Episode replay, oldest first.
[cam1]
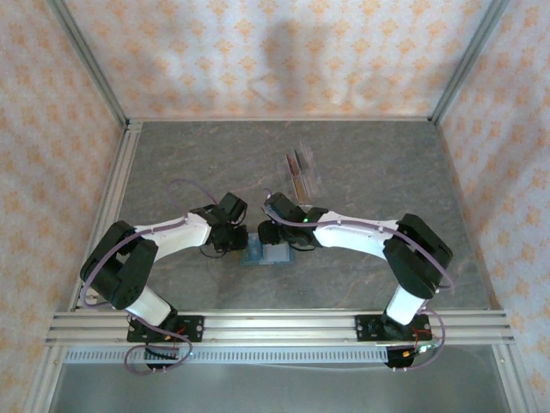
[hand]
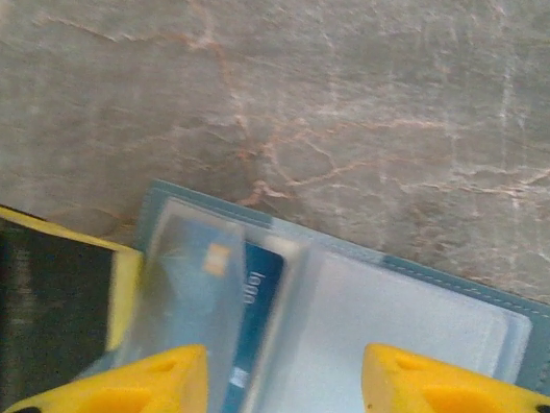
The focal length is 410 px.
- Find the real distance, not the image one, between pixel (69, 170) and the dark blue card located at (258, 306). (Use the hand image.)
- 11.0 cm
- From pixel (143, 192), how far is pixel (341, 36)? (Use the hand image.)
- 10.1 cm
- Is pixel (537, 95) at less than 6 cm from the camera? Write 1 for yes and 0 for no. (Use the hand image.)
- 0
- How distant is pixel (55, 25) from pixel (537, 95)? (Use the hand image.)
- 20.7 cm
